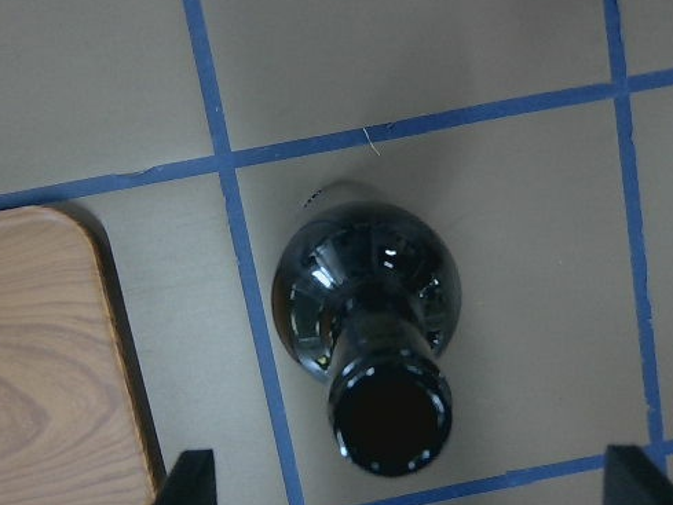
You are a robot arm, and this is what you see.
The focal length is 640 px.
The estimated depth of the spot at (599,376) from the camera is 41 centimetres.
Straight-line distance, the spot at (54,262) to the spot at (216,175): 11 centimetres.
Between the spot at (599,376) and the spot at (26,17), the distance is 41 centimetres.
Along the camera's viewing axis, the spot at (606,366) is 41 centimetres out.
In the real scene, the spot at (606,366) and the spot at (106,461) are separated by 32 centimetres, point to point.
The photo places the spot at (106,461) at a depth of 41 centimetres.
